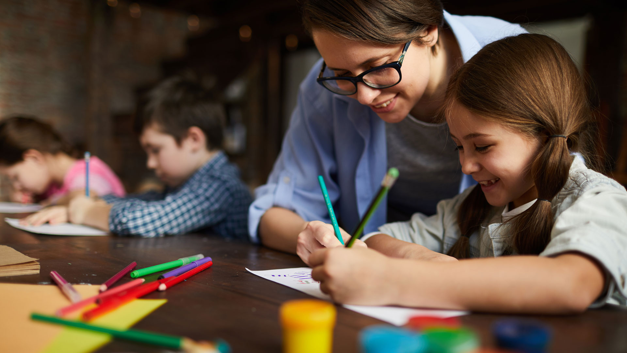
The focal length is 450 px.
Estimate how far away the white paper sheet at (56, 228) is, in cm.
137.5
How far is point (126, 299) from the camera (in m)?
0.652
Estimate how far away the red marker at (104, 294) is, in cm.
65.6
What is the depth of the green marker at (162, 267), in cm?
87.3
